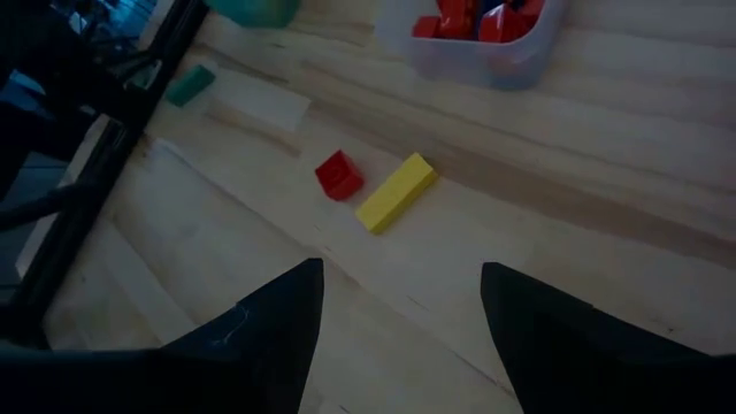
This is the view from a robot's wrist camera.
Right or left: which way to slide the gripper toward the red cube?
Left

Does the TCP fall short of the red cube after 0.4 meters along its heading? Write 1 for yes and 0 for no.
0

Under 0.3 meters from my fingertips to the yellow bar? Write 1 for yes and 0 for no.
1

